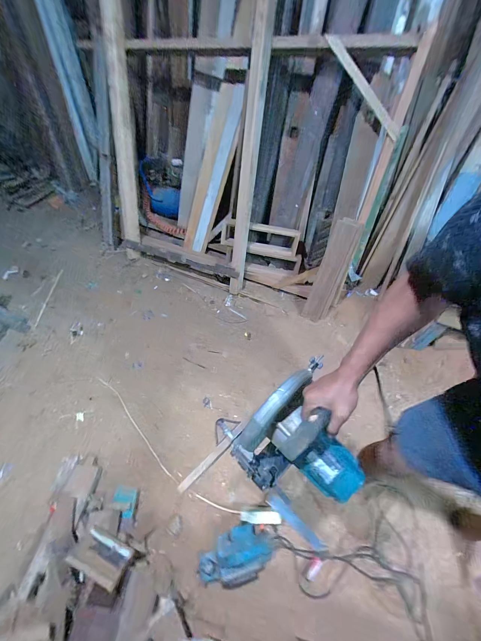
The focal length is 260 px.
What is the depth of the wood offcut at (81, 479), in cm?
117.8
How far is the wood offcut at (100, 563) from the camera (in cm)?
92.6
